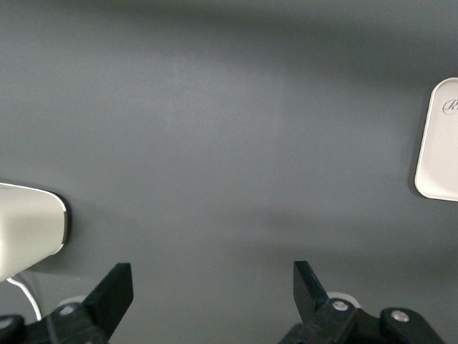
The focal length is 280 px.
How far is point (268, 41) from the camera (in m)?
0.516
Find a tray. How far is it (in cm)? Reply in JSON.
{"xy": [438, 143], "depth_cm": 51.6}
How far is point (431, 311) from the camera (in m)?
0.555
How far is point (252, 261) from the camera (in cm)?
56.4
